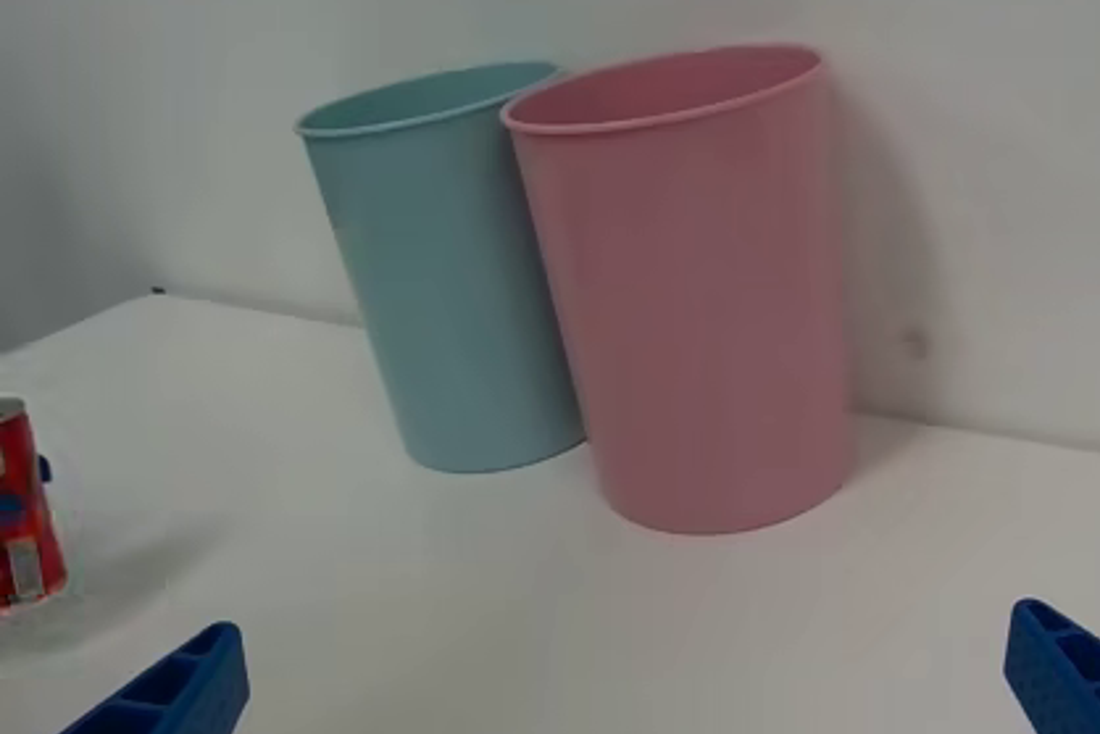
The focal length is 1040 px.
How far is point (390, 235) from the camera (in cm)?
57.6
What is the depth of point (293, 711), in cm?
47.0
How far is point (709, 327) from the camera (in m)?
0.49
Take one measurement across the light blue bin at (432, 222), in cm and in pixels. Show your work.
Physical size: about 26.2 cm
Edges: (425, 77), (454, 468)
Size in the image = sqrt((454 - 425)^2 + (468 - 77)^2) = 392 px
